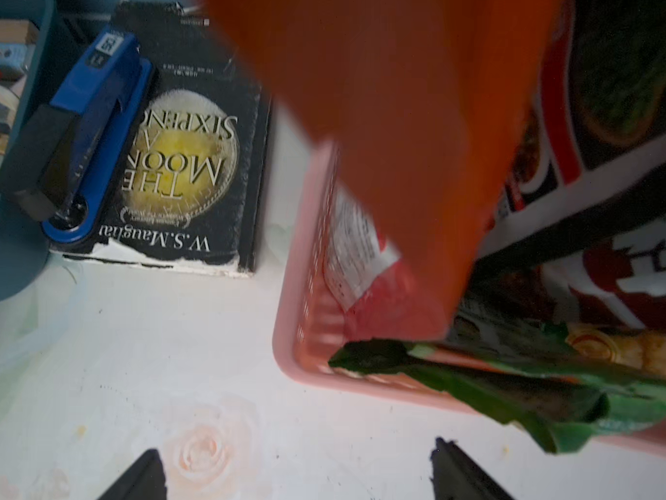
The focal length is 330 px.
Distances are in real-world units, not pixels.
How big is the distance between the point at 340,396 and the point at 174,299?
5.56 inches

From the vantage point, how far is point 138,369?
0.221 meters

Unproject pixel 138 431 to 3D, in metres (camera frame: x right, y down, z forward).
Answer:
(-0.138, 0.120, 0.210)

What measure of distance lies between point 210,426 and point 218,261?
0.358 ft

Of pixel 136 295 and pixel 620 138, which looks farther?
pixel 136 295

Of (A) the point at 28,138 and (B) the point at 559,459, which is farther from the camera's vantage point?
(B) the point at 559,459

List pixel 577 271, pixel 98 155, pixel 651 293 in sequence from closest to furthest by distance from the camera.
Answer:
pixel 651 293 < pixel 577 271 < pixel 98 155

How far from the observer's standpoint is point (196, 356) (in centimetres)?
22.8

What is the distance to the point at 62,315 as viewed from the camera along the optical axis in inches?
8.83

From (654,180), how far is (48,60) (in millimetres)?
318

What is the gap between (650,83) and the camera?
0.090 metres

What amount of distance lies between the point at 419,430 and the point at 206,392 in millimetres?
153

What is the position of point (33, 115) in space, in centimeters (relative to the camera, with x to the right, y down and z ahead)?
(-18.5, -7.8, 18.6)

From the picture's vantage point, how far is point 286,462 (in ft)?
0.710

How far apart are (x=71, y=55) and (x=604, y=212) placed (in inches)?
12.89

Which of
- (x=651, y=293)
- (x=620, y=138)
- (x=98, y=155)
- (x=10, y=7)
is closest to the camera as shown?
(x=620, y=138)

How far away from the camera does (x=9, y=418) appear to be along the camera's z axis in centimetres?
20.0

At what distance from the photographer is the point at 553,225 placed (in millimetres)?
117

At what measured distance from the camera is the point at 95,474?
0.199 meters

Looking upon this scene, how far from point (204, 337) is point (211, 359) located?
0.053ft

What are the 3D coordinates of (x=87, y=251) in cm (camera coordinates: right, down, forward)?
(-17.9, 0.1, 22.0)

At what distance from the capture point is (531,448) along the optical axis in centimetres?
24.0
